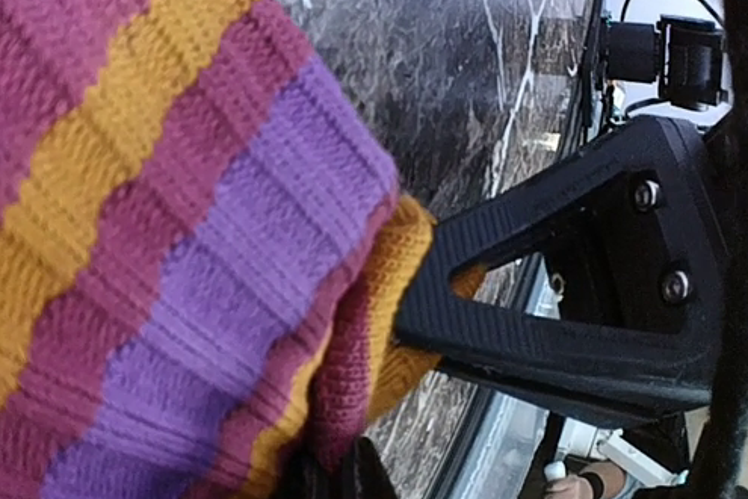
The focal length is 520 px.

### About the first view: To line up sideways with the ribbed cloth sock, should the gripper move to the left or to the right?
left

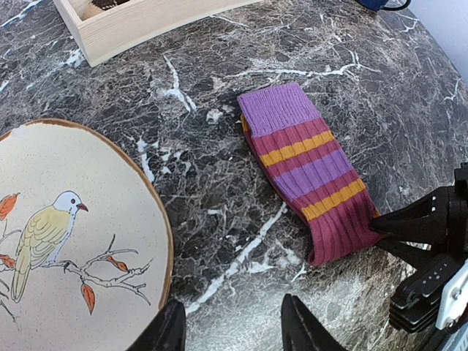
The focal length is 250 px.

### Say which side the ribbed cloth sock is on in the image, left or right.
right

